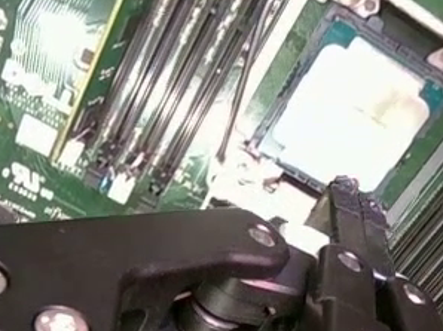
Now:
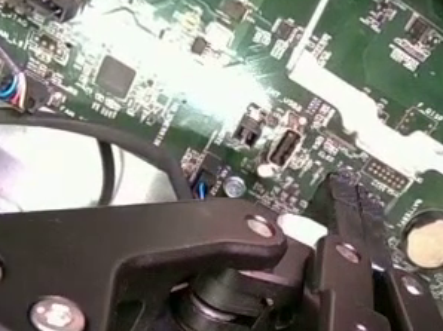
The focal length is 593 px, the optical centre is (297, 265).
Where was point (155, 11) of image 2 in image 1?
hidden
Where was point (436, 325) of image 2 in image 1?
on the gripper
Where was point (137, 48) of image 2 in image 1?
hidden
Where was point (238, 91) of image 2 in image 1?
hidden
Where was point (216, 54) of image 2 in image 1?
hidden
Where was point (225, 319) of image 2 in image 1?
moved
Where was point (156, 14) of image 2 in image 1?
hidden
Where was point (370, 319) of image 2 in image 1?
on the gripper
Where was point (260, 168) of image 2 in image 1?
out of view
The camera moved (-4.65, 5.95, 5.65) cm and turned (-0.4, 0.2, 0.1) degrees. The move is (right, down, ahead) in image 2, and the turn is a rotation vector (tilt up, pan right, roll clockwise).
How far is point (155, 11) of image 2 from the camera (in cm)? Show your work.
Match in image 1: hidden, so can't triangulate
Depth by eye ≈ 18.0 cm
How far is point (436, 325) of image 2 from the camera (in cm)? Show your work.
Match in image 1: it moves with the camera, so can't triangulate
Depth by eye ≈ 11.8 cm
